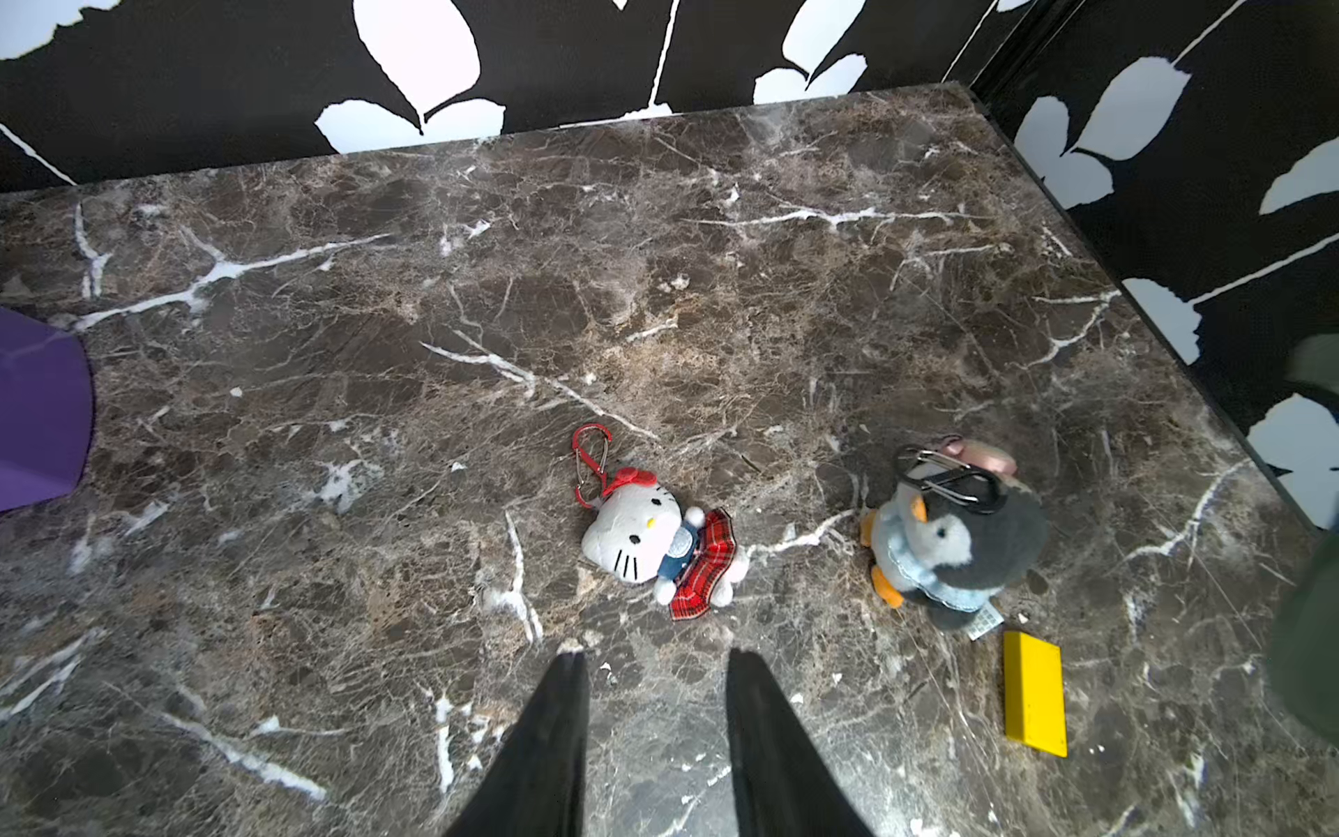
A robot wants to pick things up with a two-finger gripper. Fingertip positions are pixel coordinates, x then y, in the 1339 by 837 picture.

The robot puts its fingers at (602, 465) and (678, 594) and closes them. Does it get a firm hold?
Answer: No

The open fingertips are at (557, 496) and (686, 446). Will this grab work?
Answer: No

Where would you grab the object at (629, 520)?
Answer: [[621, 608], [681, 491]]

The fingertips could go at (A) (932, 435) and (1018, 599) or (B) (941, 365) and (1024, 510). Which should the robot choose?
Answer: A

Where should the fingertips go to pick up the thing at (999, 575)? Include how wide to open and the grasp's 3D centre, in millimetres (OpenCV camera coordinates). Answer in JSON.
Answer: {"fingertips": [[926, 437], [1009, 603]], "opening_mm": 87, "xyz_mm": [167, 56, 254]}

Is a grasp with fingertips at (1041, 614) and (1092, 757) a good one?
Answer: No

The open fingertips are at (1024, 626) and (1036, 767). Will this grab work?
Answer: Yes

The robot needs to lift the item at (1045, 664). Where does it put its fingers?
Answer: [[1004, 619], [1053, 767]]

